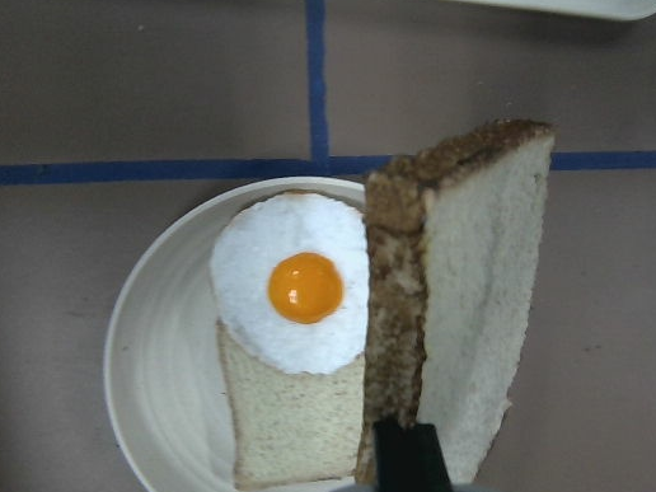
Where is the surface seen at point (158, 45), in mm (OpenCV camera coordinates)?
(-85, -101, 301)

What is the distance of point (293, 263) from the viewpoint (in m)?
0.287

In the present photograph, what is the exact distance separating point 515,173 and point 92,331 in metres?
0.237

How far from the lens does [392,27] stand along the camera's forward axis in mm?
307

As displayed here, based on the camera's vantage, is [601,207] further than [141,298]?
Yes

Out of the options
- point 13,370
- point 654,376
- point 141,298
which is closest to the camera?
point 141,298

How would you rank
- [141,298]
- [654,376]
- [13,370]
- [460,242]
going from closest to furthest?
[460,242]
[141,298]
[13,370]
[654,376]

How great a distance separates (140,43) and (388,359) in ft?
0.745

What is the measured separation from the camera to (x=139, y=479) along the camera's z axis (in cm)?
32.7

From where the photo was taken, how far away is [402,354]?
5.75 inches

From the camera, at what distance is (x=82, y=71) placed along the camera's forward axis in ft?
0.985

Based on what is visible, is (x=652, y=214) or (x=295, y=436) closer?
(x=295, y=436)

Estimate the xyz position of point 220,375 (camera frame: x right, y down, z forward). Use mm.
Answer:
(-56, 68, 315)

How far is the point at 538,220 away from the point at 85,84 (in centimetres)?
22.8

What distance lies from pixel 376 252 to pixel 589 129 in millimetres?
233

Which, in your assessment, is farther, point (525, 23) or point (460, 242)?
point (525, 23)

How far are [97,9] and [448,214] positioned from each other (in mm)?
237

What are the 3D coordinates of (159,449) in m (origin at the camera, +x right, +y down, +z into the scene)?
(-0.086, 0.104, 0.308)

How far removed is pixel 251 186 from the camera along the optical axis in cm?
28.4

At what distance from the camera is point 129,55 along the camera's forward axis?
11.84 inches

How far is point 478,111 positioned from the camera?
1.034ft

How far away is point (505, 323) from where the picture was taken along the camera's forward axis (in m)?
0.205

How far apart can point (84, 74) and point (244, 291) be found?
0.135 meters
